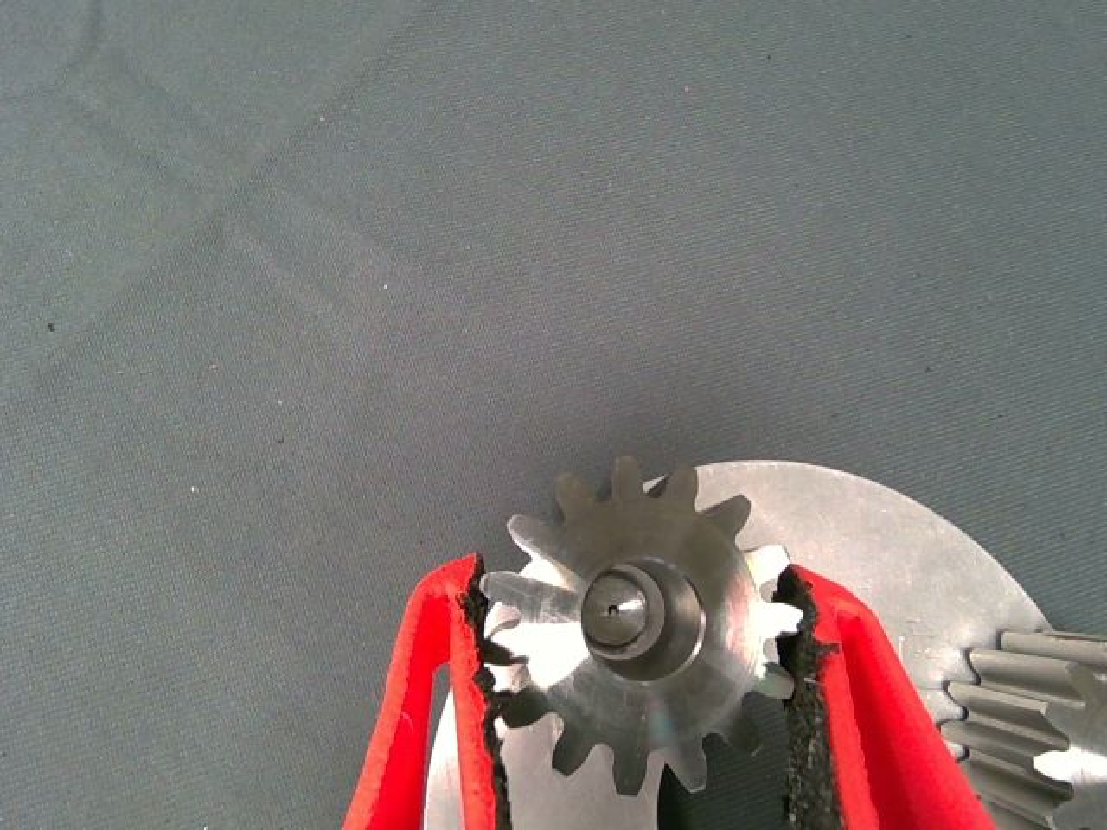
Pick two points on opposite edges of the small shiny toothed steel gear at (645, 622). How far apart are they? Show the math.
True size: about 3.8 cm
Opposite edges: (619, 460), (668, 764)
Apparent size = sqrt((668 - 619)^2 + (764 - 460)^2) = 308 px
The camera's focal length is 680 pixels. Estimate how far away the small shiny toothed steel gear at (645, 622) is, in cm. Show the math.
Depth = focal length * true size / apparent size = 680 * 3.8 / 308 = 8.4 cm
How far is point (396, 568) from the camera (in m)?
0.136
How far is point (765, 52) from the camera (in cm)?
17.0
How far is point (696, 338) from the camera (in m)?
0.152
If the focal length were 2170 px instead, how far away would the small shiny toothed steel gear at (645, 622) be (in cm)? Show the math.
Depth = focal length * true size / apparent size = 2170 * 3.8 / 308 = 26.8 cm
